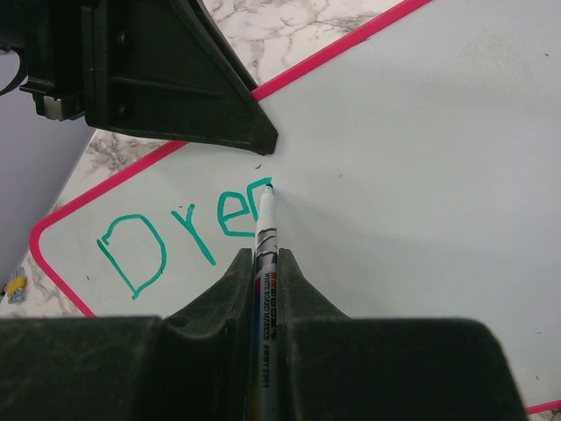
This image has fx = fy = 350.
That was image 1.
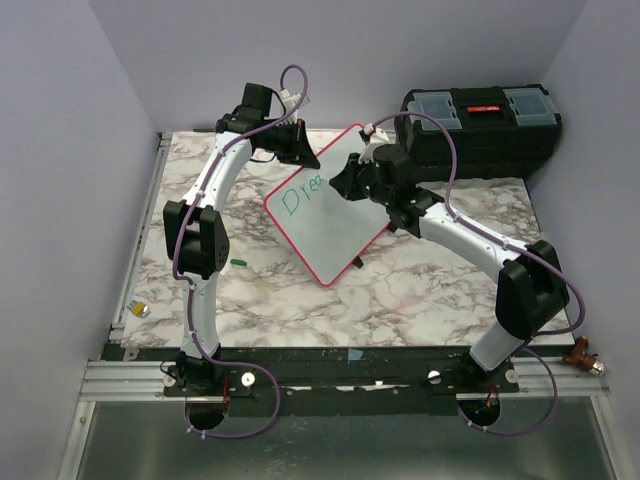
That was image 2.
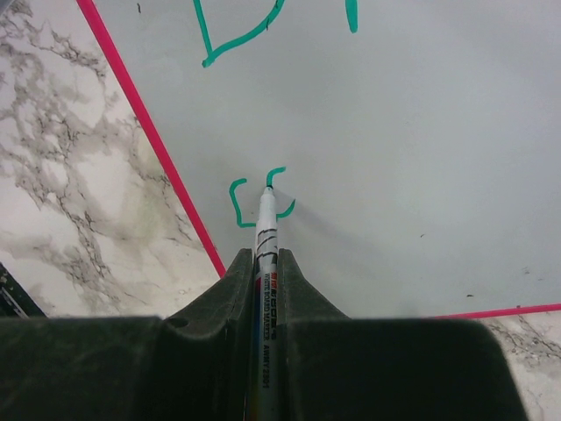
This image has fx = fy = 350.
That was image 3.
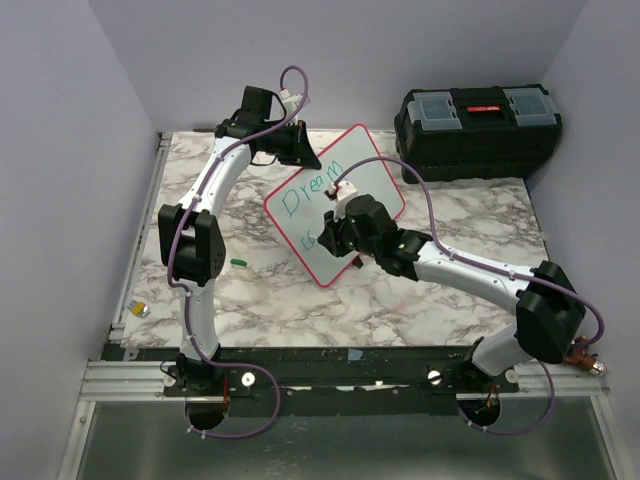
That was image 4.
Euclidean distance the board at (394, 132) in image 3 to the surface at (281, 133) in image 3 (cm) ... 5
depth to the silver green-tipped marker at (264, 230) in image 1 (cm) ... 15
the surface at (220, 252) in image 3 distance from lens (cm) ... 22
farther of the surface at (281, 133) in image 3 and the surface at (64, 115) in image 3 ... surface at (64, 115) in image 3
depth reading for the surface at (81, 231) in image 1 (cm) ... 21
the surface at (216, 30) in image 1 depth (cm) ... 16
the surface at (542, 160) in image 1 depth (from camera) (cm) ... 18
